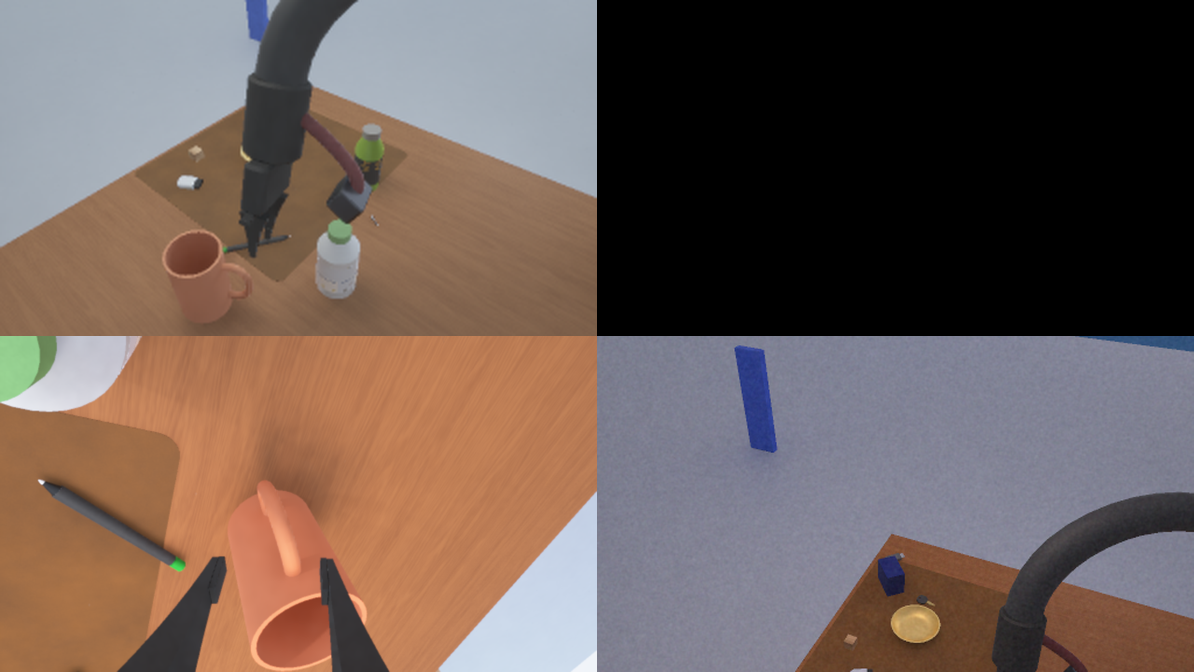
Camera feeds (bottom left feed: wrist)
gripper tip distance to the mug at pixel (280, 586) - 5.8 centimeters.
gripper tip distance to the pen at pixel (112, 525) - 15.0 centimeters.
